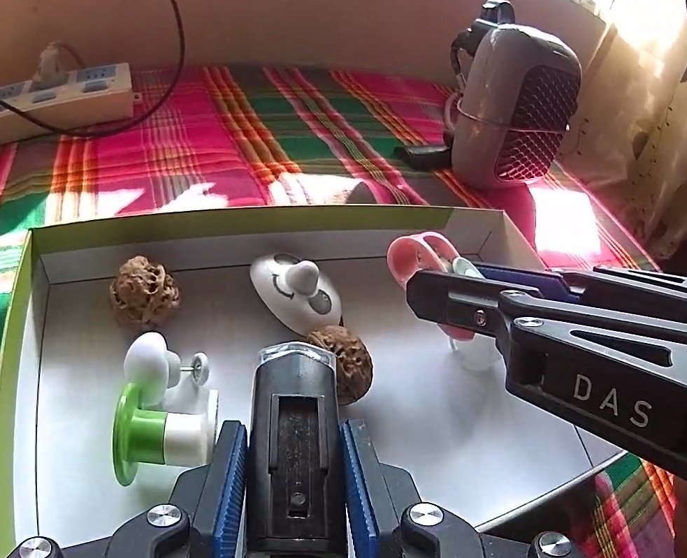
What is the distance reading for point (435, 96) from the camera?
18.60 inches

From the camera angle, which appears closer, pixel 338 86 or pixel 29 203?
pixel 29 203

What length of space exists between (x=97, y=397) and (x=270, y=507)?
0.285ft

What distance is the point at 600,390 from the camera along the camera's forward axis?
0.08 meters

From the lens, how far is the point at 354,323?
0.19 metres

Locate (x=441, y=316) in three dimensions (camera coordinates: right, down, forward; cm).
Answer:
(3.6, 1.3, 15.4)

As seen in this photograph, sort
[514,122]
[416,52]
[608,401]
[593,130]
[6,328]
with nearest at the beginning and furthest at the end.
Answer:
[608,401] → [6,328] → [514,122] → [416,52] → [593,130]

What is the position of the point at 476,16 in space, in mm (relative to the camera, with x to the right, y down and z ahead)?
(177, -336, 458)

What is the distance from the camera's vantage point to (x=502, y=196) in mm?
331

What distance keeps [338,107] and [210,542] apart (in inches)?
14.65

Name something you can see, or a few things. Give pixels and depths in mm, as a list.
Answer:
- black tube [292,450]: 103 mm

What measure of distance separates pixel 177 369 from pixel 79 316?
0.06 m

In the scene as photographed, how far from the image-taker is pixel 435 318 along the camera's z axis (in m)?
0.16

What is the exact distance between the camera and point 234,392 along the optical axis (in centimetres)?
15.6

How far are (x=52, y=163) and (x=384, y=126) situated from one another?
269 millimetres

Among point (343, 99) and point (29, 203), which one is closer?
point (29, 203)

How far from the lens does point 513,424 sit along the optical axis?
179mm

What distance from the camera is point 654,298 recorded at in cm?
12.4
